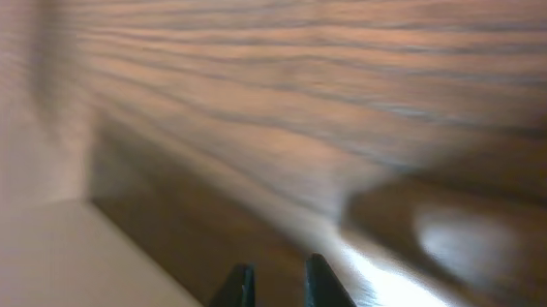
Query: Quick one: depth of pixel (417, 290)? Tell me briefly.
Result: Roughly 9.7 cm.
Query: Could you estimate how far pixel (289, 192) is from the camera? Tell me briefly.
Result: It's about 12.6 cm away.
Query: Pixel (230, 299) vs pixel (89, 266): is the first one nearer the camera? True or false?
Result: true
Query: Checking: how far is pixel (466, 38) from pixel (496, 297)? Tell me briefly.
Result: Close to 6.8 cm.
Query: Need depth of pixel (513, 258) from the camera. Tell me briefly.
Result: 8.3 cm.
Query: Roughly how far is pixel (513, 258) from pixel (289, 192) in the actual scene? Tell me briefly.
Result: It's about 7.0 cm.
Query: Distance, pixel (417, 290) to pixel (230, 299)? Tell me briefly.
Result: I get 6.1 cm.
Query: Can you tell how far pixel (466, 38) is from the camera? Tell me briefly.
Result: Its depth is about 8.9 cm.
